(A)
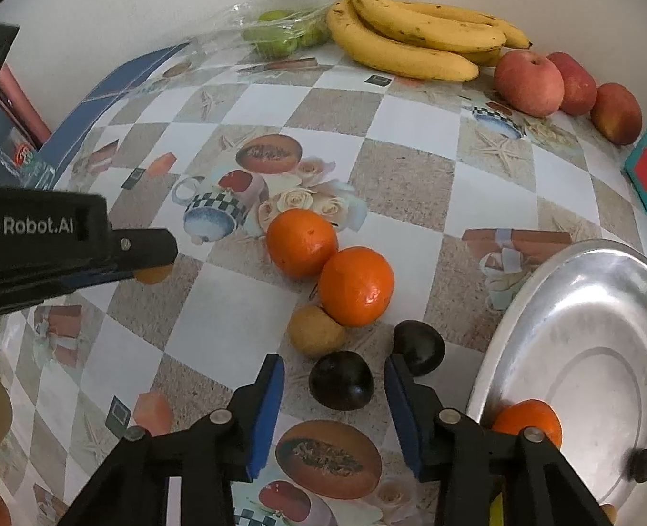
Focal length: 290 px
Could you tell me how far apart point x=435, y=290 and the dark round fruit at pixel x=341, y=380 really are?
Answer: 7.1 cm
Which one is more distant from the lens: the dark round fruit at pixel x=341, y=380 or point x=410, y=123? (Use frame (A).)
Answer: point x=410, y=123
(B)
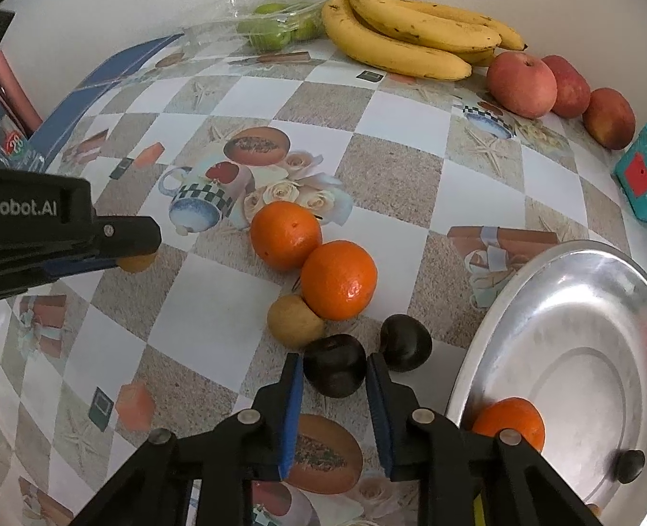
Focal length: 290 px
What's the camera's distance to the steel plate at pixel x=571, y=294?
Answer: 13.2 cm
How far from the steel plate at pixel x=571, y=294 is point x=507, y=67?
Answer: 20.3 cm
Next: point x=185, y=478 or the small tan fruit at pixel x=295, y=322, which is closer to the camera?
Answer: point x=185, y=478
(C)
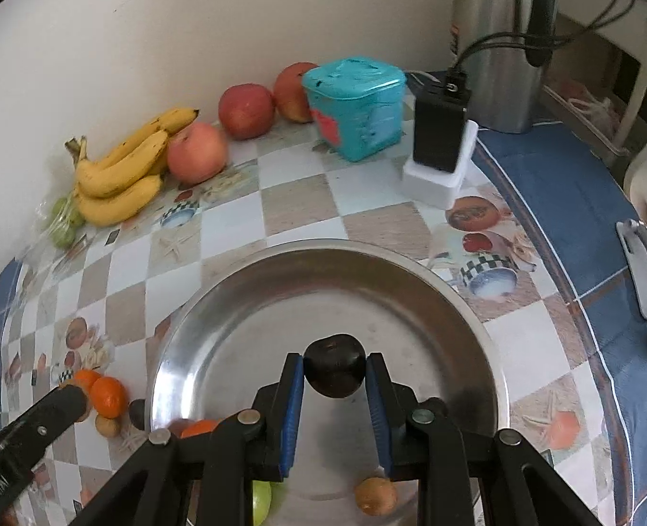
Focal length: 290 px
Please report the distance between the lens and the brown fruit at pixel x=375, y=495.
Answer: 12.2 cm
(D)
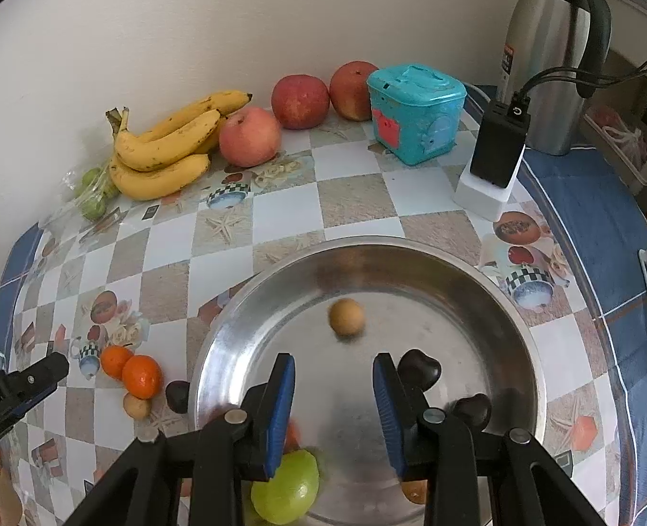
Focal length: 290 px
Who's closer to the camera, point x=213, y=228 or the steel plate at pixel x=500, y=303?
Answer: the steel plate at pixel x=500, y=303
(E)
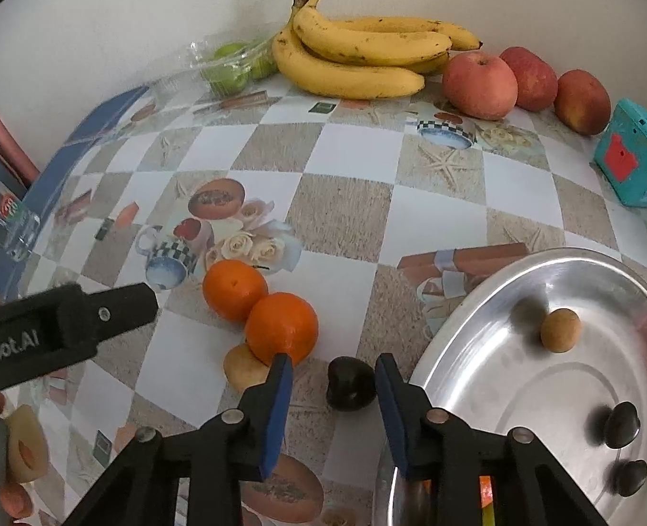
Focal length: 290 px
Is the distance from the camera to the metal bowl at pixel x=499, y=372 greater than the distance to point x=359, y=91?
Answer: no
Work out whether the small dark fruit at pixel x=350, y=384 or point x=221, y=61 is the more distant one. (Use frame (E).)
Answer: point x=221, y=61
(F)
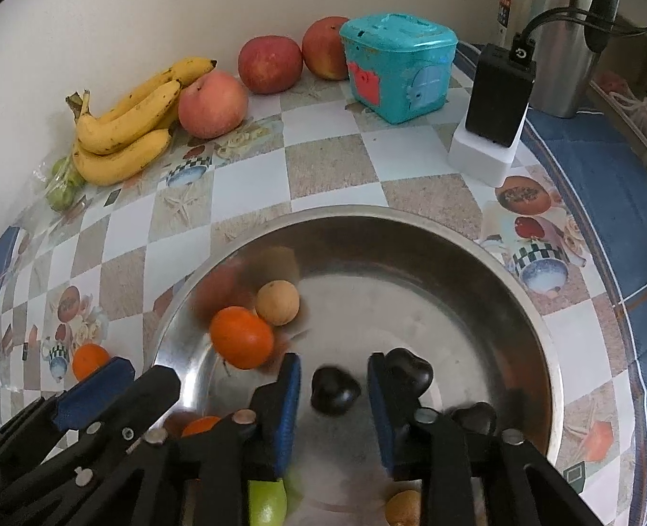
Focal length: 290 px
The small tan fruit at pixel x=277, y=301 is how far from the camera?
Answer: 15.7 cm
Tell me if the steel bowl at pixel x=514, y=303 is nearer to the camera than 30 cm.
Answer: yes
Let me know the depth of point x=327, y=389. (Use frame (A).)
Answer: 11.4 cm
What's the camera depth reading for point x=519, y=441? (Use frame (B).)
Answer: 5.7 cm
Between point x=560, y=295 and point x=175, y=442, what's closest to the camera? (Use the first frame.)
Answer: point x=175, y=442
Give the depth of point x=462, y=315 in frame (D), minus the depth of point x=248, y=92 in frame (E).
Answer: -10.6 cm
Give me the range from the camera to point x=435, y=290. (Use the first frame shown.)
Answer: 14.6 cm
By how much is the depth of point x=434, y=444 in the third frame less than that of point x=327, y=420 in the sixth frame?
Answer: 8.4 cm
